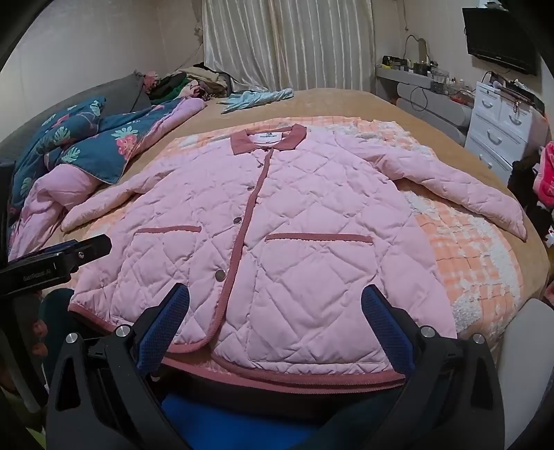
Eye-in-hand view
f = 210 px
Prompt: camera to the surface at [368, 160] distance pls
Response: 41.6 cm.

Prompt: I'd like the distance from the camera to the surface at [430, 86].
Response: 136.6 cm.

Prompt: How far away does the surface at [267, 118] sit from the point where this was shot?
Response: 86.8 cm.

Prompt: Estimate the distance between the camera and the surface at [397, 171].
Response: 35.8 cm.

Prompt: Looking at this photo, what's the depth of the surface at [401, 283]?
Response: 20.0 cm.

